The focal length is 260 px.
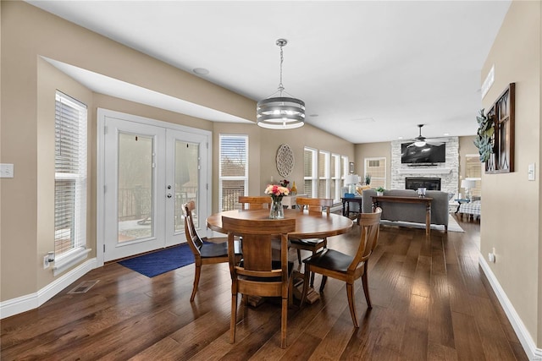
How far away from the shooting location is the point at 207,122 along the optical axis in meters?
4.70

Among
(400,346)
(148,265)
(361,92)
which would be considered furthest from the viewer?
(361,92)

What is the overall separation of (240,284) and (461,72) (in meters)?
4.03

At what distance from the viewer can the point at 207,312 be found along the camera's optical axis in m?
2.22

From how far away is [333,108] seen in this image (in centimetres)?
541

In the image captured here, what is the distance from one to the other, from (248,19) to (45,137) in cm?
221

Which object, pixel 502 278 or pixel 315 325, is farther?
pixel 502 278

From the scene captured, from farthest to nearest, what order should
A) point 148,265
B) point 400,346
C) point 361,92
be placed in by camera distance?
point 361,92 > point 148,265 > point 400,346

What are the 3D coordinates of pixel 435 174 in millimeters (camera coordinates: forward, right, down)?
(9359, 6023, -217)

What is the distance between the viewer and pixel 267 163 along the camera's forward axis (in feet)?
17.7

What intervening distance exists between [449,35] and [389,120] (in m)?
4.06

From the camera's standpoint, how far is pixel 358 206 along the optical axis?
7832 millimetres

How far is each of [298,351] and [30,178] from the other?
2630mm

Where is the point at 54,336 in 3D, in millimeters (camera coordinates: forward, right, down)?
(1894, -1601, 1153)

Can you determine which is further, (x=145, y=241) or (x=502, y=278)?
(x=145, y=241)

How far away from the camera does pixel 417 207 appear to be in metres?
5.60

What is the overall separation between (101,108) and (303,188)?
4.84 m

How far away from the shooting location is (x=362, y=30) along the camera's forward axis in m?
2.54

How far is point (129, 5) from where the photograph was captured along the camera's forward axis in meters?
2.20

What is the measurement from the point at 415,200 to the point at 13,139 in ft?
20.2

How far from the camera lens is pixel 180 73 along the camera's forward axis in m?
3.49

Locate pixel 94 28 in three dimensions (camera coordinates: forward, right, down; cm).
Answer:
(255, -176, -152)

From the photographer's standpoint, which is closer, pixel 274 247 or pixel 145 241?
pixel 274 247
